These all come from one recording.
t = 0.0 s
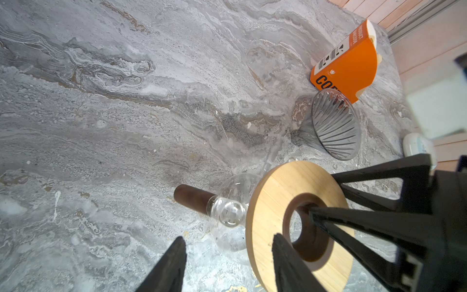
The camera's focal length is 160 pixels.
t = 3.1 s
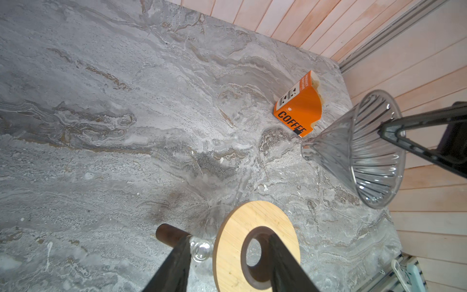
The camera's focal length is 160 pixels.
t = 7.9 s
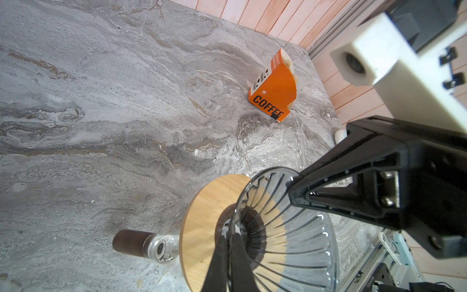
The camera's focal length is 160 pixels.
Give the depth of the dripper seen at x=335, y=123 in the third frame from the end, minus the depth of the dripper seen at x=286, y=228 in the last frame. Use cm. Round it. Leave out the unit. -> 13
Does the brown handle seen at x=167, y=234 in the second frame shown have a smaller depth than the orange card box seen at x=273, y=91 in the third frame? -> Yep.
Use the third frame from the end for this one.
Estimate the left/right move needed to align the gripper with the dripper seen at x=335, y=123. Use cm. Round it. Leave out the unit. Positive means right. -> 20
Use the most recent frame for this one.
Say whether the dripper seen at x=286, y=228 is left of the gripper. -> Nope.
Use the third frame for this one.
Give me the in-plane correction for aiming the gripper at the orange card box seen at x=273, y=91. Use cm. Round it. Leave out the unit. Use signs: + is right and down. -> 11, -3
